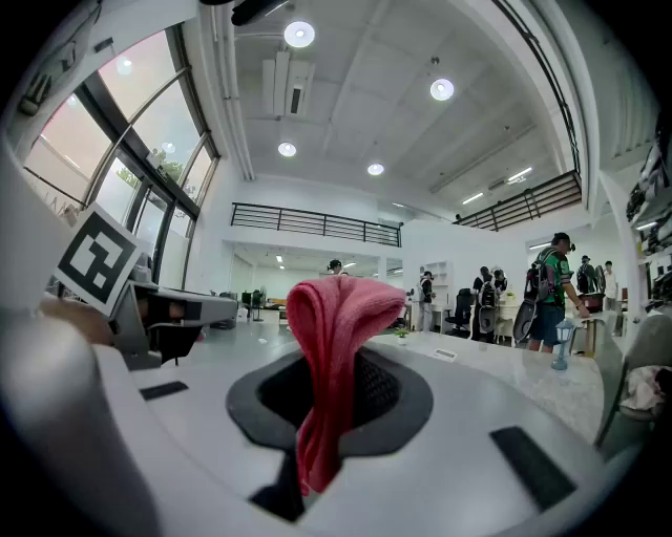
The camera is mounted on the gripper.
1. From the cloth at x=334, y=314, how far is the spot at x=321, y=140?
19.4 feet.
